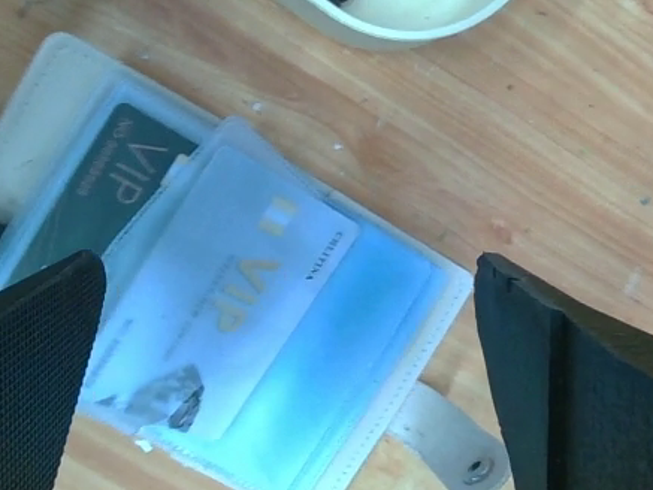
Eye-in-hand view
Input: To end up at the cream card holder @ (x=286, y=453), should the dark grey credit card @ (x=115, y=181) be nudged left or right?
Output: right
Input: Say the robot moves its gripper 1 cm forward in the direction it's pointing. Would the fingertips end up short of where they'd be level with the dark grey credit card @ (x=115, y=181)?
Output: yes
